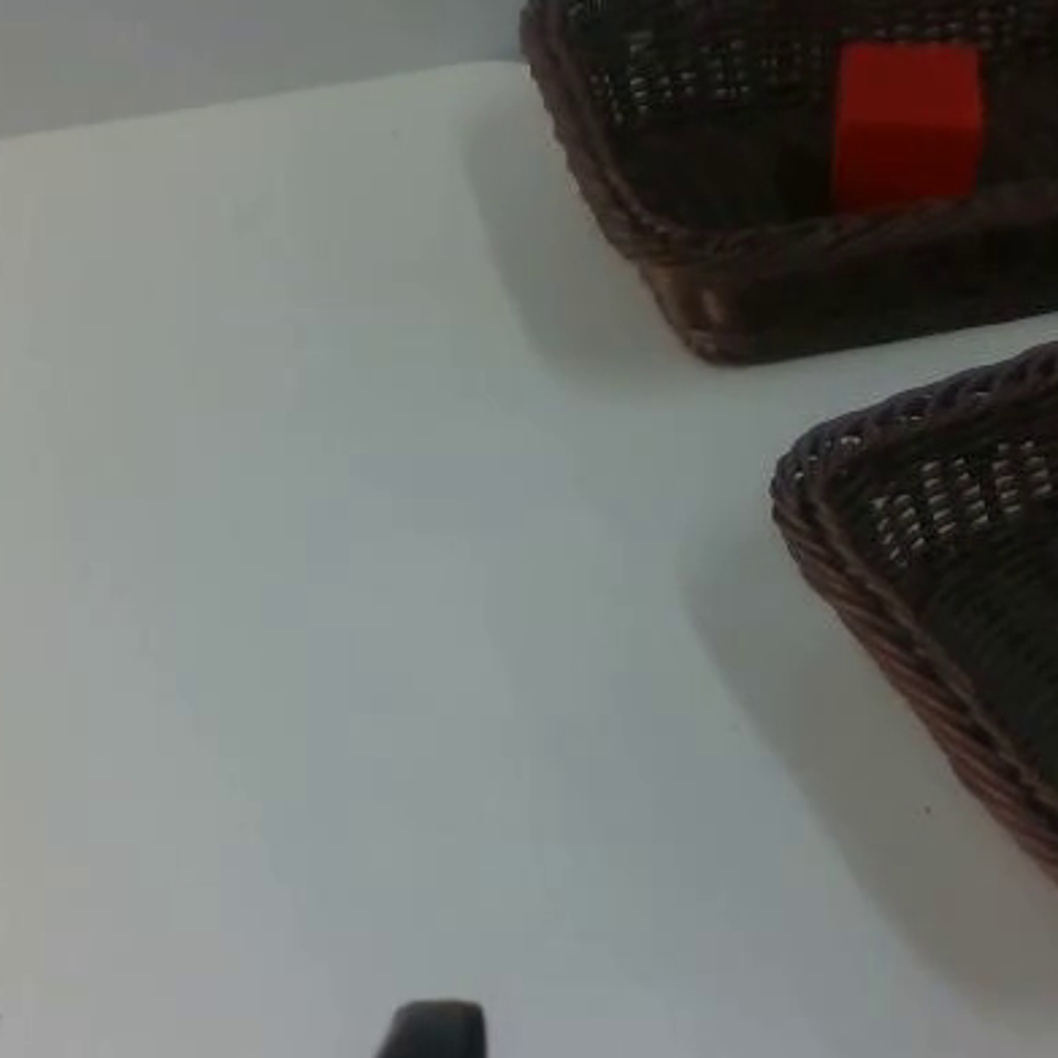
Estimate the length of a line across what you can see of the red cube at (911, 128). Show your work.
Actual size ≈ 5.0 cm
Edge pixels: (837, 128), (983, 128)
Size in the image = 983 - 837 = 146 px
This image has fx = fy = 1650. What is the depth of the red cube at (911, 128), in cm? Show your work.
Distance from the camera = focal length * actual size / size in the image = 1650 * 5.0 / 146 = 56.5 cm
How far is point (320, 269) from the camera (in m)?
0.66
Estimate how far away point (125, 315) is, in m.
0.64
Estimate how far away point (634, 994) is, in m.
0.45
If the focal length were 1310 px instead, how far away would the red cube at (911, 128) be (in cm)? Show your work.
Distance from the camera = focal length * actual size / size in the image = 1310 * 5.0 / 146 = 44.9 cm
